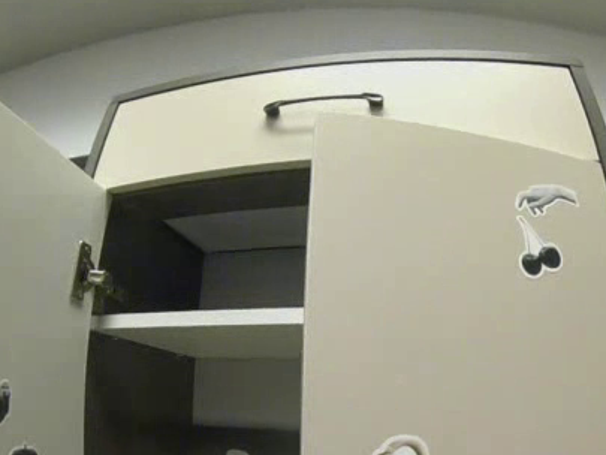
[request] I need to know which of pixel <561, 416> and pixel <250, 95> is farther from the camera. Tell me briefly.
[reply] Pixel <250, 95> lies farther out.
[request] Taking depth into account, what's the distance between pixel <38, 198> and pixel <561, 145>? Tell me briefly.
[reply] Somewhere around 49.5 cm.
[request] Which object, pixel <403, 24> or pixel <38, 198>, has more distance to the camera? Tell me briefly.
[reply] Pixel <403, 24>, I'd say.
